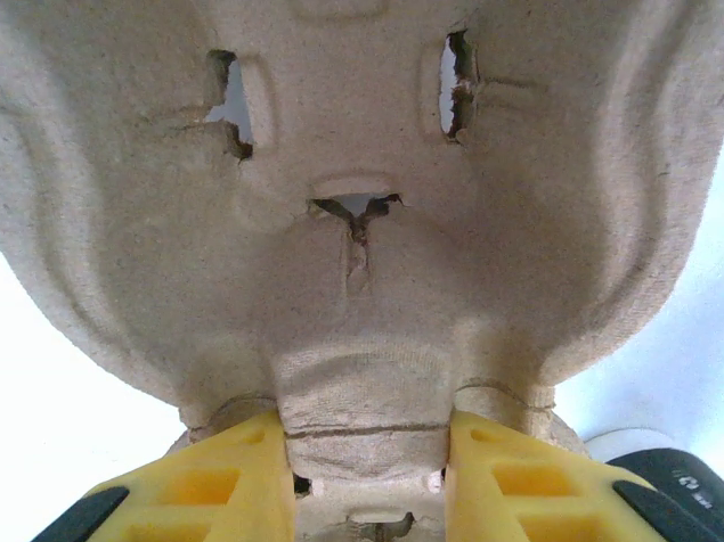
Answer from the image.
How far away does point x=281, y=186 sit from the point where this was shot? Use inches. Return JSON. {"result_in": 3.7}
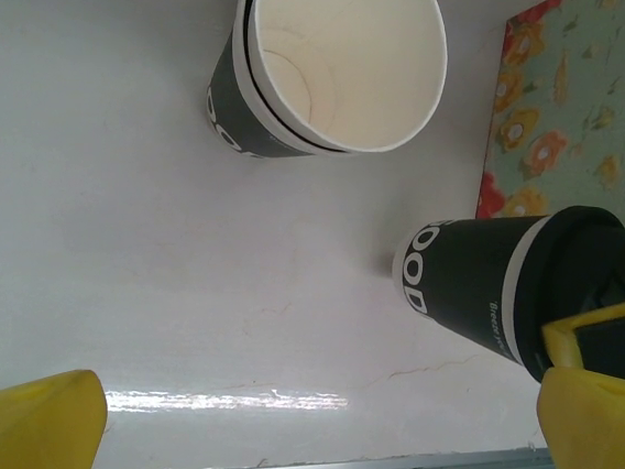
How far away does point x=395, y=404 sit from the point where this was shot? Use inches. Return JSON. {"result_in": 13.2}
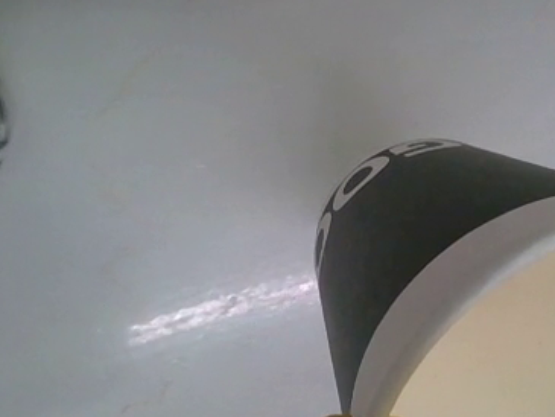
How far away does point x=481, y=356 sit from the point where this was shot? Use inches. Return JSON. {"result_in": 5.0}
